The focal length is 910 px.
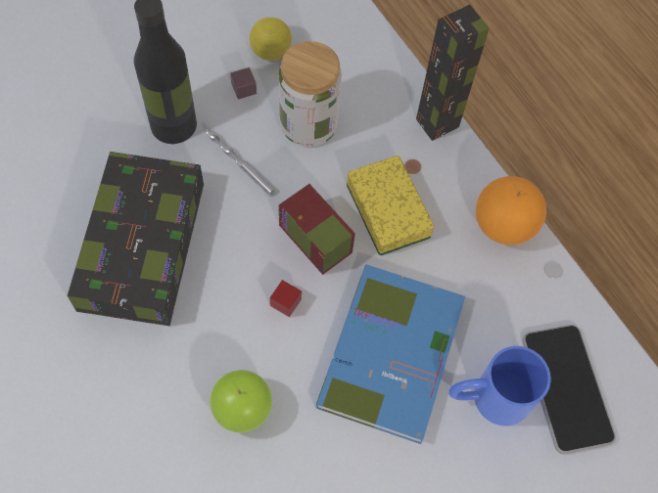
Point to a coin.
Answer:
[553,270]

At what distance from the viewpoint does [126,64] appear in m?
1.219

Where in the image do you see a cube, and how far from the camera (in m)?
(285,298), 1.054 m

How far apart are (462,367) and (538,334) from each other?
0.098 meters

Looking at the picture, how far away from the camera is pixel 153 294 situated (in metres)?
1.025

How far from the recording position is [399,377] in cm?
102.9

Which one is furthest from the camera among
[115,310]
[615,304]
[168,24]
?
[615,304]

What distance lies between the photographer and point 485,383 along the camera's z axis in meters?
0.973

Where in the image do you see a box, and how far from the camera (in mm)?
(137, 239), 1054 mm

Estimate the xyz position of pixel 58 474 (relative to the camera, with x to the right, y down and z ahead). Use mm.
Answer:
(-293, 247, 986)

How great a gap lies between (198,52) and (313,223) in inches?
12.96

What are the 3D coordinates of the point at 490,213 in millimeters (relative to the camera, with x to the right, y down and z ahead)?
(189, -38, 1073)

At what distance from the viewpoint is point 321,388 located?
1021 mm

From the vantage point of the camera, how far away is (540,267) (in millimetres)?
1113

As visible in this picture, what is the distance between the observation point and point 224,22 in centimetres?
125.4

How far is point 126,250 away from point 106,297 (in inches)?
2.40

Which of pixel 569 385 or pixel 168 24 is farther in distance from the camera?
pixel 168 24

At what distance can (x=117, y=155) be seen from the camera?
43.31 inches

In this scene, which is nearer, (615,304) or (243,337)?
(243,337)

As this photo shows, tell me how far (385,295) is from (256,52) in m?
0.377
